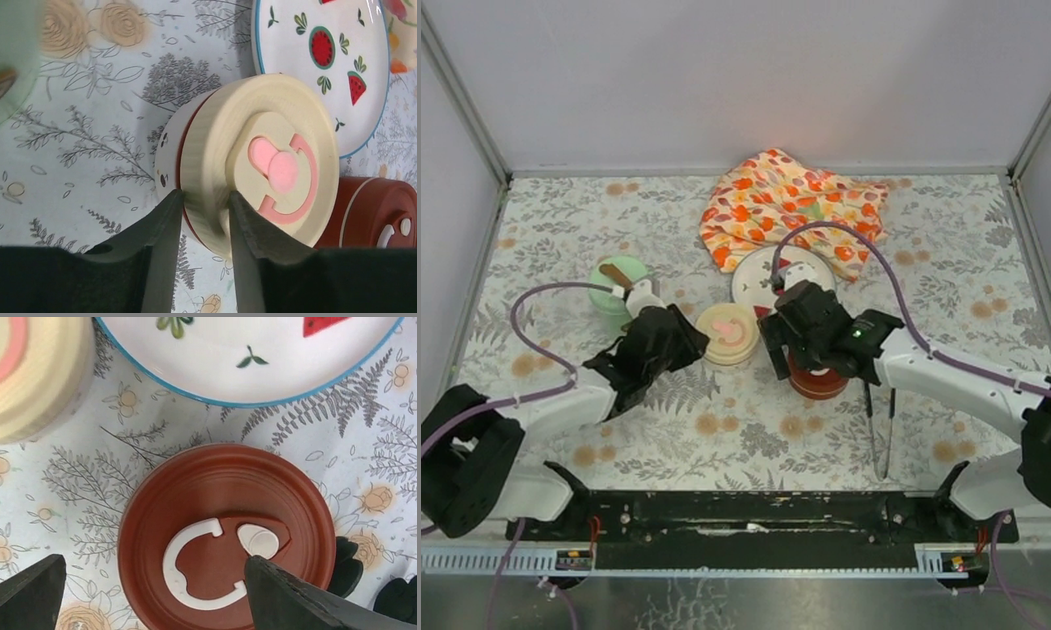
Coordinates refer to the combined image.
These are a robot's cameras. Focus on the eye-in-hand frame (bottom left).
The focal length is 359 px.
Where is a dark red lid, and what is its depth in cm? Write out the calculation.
Position in the image: (226, 548)
Edge pixels: (140, 619), (303, 473)
Size in the image = sqrt((303 - 140)**2 + (619 - 473)**2) = 219 px
Physical size ~ 11.2 cm
Distance from the camera = focal length * physical size / size in the image = 359 * 11.2 / 219 = 18.4 cm
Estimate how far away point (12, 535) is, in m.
0.242
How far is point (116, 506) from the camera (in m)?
0.240
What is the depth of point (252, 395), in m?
0.212
